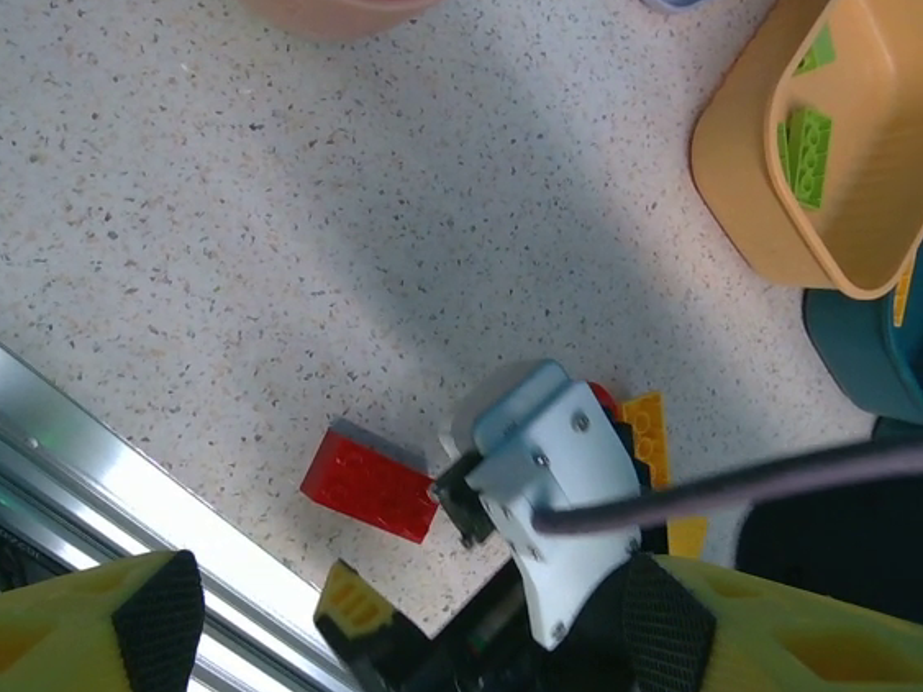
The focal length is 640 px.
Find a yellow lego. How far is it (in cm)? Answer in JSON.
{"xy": [687, 533], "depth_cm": 38.4}
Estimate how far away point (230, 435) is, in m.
0.285
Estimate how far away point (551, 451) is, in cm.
18.7
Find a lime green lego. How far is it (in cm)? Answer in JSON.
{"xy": [807, 127], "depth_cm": 42.8}
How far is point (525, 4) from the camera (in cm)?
33.7
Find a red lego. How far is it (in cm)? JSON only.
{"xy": [351, 479], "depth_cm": 29.3}
